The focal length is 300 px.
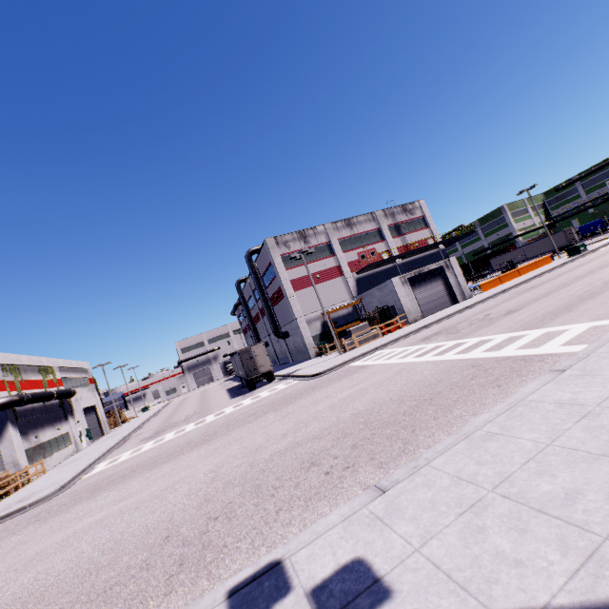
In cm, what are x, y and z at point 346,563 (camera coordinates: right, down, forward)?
(52, 320, 375)

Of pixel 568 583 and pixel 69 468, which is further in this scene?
pixel 69 468

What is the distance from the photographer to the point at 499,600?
2.69m

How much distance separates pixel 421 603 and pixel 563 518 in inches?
69.7

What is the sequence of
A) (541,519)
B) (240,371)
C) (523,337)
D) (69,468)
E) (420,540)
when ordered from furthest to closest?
(240,371)
(69,468)
(523,337)
(420,540)
(541,519)

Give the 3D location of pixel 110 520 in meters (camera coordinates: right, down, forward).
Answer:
(-5.88, 6.54, 9.24)

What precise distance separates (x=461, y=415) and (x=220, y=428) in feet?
43.7

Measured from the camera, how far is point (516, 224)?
75.7 meters

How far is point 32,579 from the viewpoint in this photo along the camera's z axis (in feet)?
24.0

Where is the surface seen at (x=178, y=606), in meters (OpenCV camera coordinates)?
(-1.88, 4.50, 4.54)

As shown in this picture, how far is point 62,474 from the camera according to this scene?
2075 centimetres

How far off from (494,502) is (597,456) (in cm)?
148

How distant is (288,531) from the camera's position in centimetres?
530

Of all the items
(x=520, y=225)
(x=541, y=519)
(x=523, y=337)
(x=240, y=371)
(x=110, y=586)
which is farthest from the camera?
(x=520, y=225)

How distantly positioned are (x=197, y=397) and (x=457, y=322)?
42.6 meters

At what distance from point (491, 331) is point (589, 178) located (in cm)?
8755

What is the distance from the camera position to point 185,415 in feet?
99.0

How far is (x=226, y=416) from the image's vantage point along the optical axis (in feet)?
65.2

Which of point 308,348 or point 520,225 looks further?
point 520,225

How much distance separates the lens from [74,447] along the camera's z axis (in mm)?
33688

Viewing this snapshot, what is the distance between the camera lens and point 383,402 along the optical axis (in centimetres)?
1029

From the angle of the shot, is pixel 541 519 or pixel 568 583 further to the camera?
pixel 541 519

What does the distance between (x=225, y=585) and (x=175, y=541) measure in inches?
121
